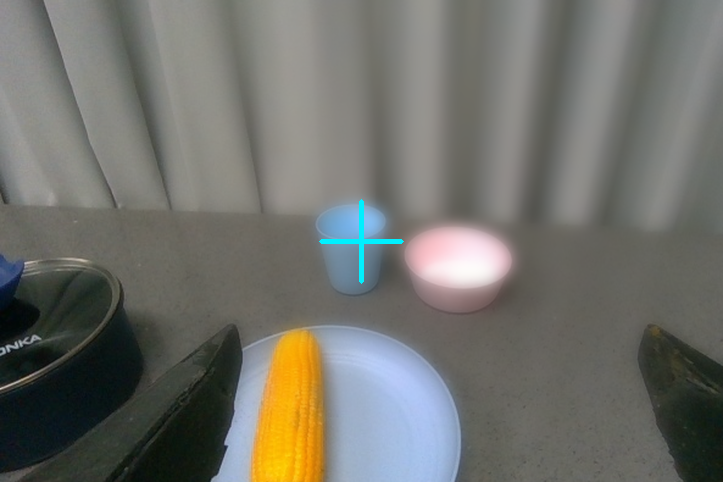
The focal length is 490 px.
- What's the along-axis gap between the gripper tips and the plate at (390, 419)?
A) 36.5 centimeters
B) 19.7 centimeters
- B
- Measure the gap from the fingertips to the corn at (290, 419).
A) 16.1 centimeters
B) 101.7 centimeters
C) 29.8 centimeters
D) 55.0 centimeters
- C
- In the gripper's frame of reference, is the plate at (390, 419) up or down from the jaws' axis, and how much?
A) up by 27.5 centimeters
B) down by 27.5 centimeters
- B
